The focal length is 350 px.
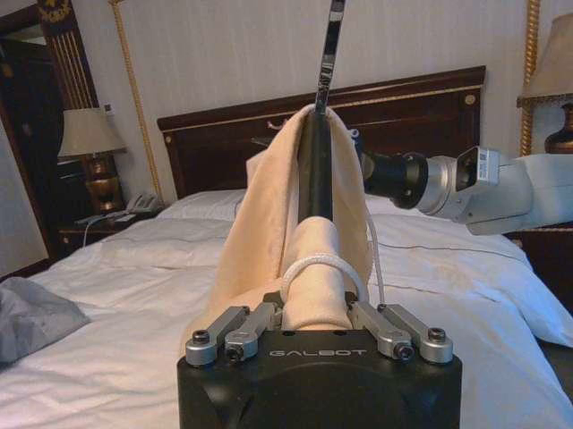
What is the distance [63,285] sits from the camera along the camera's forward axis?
1.346 metres

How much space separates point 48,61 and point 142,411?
3604 millimetres

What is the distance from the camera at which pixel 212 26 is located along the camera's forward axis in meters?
2.118

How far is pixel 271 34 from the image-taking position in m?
2.009

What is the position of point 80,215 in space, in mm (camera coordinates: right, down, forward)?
(-2042, -40, 3451)

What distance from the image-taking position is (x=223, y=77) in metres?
2.195

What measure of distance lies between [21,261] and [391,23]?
11.741 ft

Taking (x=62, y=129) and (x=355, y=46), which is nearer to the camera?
(x=355, y=46)

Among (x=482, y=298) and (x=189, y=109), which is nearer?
(x=482, y=298)

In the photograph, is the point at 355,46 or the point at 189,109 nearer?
the point at 355,46

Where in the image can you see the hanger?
(318, 171)

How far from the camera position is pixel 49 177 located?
326.3 centimetres

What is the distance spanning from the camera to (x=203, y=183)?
95.80 inches

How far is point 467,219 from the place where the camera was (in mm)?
423

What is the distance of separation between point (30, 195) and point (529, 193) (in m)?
3.857

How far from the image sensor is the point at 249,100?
218.2cm

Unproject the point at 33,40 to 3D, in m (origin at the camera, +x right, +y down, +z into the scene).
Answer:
(-2.225, -1.575, 3.065)

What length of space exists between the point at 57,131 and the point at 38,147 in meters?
0.219
